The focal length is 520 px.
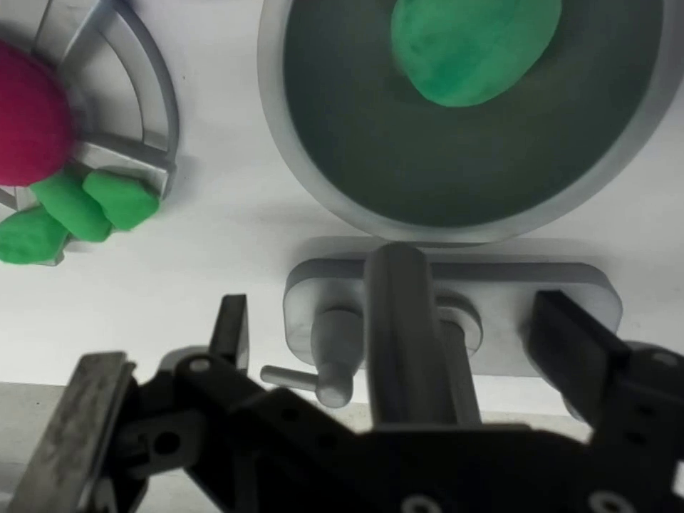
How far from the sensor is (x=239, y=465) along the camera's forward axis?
0.10m

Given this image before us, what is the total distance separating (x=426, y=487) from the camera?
73 millimetres

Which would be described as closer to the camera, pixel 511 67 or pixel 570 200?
pixel 511 67

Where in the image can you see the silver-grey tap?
[401, 335]

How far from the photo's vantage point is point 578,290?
0.23 m

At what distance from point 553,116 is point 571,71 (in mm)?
17

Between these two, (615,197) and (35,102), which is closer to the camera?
(35,102)

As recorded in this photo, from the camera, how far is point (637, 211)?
23.8 centimetres

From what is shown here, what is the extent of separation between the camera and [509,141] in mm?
221

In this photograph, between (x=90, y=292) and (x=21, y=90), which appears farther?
(x=90, y=292)

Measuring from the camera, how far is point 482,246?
0.25 m

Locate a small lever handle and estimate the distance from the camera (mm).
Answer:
[333, 357], 231 mm

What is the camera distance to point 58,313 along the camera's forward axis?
29.4 cm

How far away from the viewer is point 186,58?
0.22m

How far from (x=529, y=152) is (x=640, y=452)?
158mm

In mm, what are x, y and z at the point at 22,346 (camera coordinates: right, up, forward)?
(-198, -56, 309)

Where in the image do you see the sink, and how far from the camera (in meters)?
(484,179), 0.229 meters

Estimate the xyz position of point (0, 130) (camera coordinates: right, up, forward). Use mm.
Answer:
(-130, 48, 189)

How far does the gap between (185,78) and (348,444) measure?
18.9 centimetres
